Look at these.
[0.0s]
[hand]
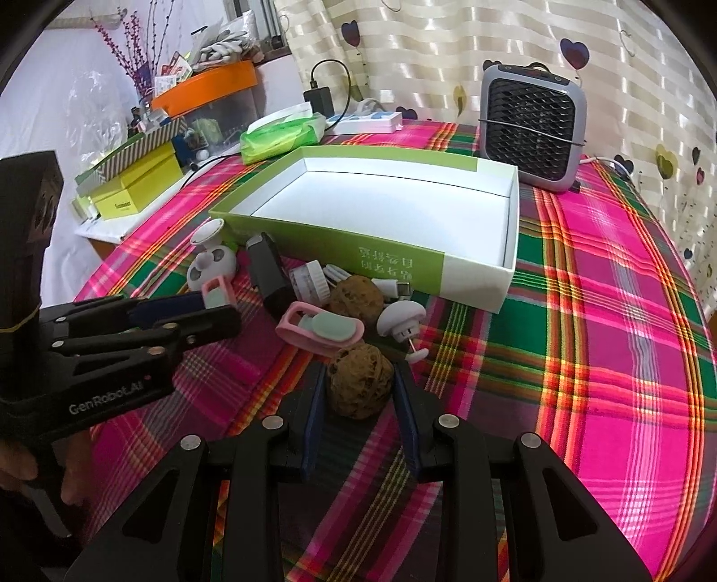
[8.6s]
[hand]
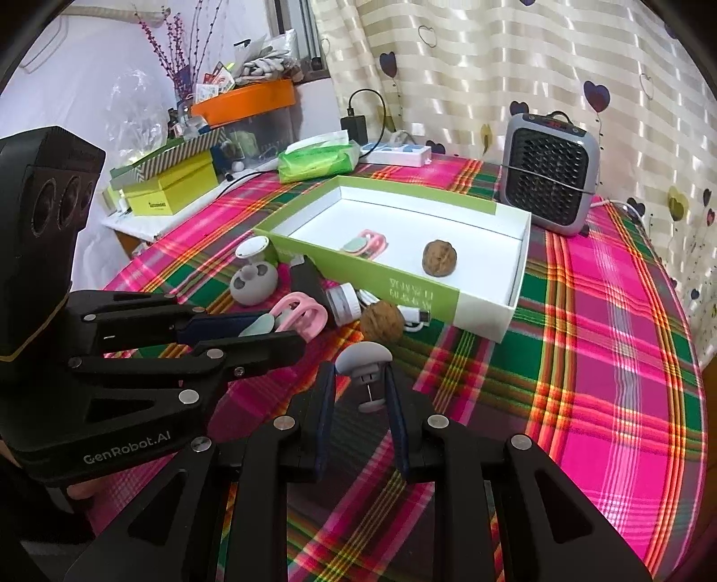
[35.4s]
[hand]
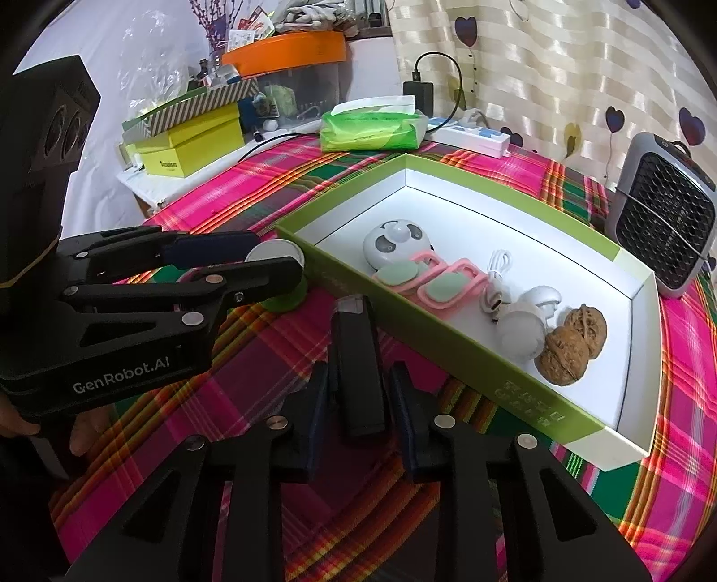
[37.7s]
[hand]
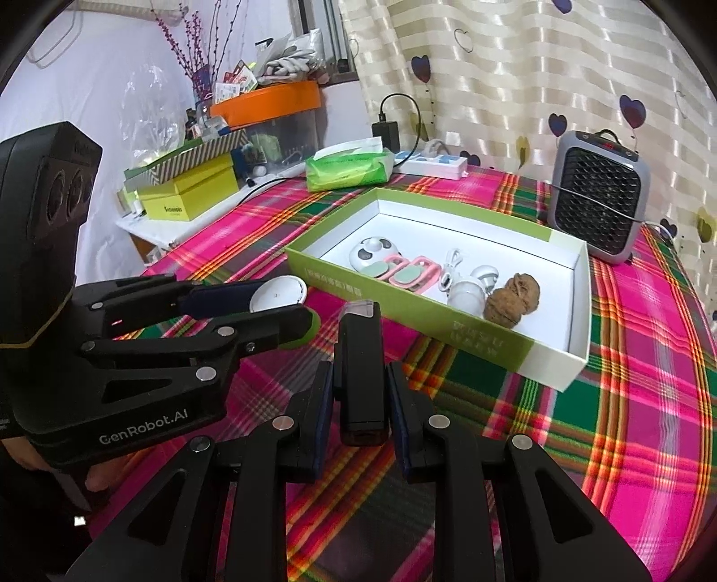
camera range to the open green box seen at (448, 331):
6.7 inches
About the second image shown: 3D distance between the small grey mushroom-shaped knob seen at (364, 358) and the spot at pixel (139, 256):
17.5 inches
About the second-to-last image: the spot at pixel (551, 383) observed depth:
4.6 inches
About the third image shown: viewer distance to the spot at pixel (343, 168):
11.5 inches
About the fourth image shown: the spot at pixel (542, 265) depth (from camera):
8.7 inches
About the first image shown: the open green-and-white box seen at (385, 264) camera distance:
6.3 inches
